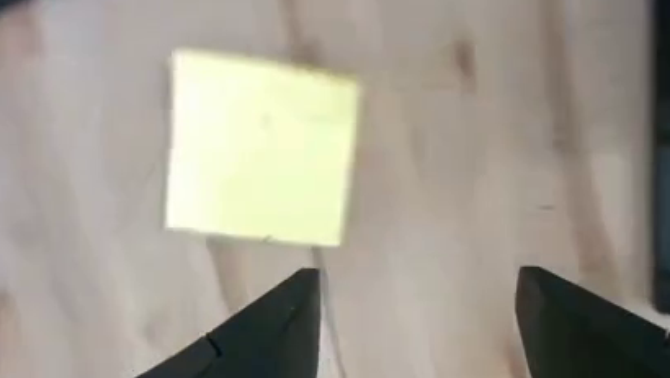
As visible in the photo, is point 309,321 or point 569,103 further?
point 569,103

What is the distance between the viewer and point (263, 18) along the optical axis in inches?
9.08

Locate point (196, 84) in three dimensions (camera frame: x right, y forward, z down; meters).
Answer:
(-0.057, 0.231, -0.044)

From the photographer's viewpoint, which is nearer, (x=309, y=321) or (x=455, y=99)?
(x=309, y=321)

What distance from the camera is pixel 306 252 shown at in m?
0.239

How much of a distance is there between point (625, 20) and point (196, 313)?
0.232 metres

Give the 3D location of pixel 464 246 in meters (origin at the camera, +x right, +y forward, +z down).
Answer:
(0.060, 0.238, 0.026)

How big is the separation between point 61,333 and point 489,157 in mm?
205

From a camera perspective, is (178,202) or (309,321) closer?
(309,321)

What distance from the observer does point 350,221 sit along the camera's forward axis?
23.8cm

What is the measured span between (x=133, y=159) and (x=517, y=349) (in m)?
0.193

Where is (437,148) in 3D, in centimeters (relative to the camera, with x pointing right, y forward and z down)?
(4.6, 23.5, -1.8)

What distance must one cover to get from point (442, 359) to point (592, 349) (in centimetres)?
17.8

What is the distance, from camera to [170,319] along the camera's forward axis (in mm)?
242

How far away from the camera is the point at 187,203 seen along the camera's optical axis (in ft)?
0.775

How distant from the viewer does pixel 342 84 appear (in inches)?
9.14

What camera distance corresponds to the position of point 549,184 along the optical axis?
23.5 centimetres

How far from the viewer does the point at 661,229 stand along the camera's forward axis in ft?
0.760

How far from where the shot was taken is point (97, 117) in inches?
9.24

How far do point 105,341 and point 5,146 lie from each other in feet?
0.306
